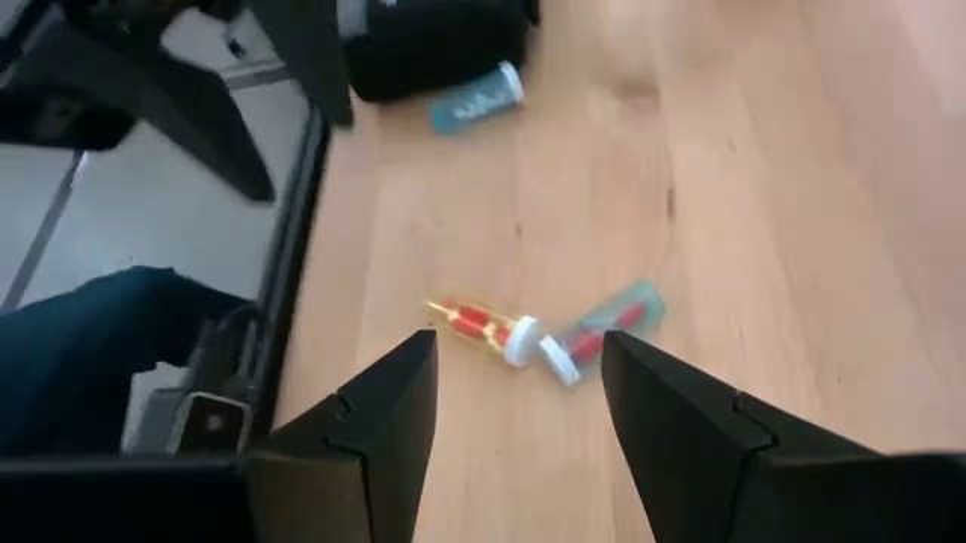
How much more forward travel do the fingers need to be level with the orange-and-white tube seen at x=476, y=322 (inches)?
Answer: 6 in
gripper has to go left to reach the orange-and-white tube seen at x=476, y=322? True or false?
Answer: True
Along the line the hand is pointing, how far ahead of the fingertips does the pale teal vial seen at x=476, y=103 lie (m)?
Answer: 0.26 m
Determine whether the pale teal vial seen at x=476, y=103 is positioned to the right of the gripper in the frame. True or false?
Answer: False
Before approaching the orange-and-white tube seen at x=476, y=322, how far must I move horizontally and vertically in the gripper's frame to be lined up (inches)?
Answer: 1 in left, 3 in down
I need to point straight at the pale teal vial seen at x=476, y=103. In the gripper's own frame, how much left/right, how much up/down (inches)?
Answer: 1 in left, 2 in up
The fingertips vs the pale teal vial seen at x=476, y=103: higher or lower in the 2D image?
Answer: Lower
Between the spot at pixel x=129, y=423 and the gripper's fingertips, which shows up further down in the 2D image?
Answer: The spot at pixel x=129, y=423
